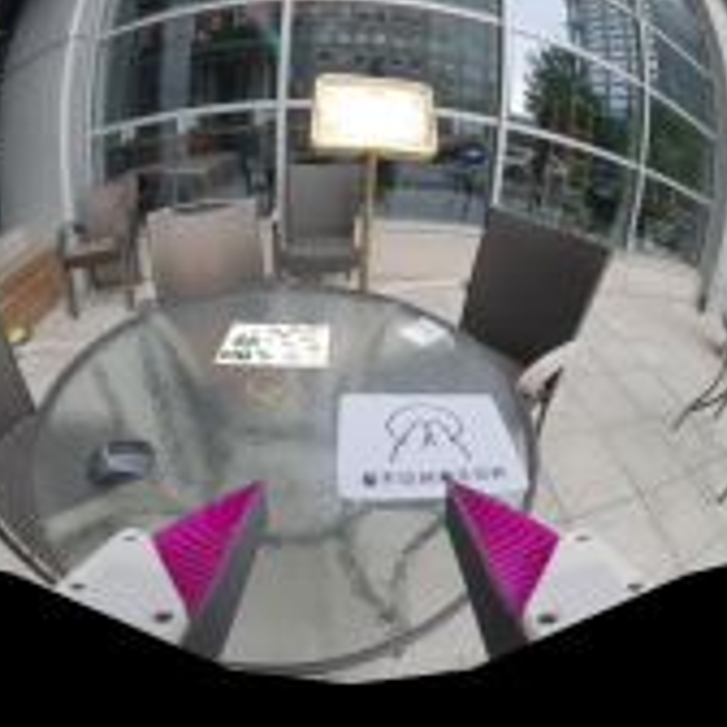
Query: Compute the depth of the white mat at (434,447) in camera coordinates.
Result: Close to 53.9 centimetres.
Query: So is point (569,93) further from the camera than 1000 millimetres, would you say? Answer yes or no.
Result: yes
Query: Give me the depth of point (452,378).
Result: About 68.5 centimetres.
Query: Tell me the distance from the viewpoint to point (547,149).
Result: It's about 275.5 centimetres away.
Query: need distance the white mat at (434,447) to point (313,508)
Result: Around 19.9 centimetres, point to point.
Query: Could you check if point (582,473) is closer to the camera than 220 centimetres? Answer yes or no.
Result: yes
